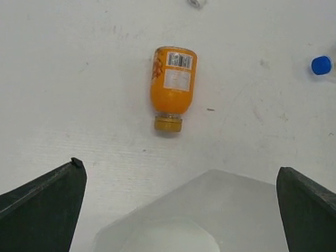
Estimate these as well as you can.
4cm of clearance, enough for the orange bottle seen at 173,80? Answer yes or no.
No
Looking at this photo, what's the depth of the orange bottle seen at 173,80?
49.1cm
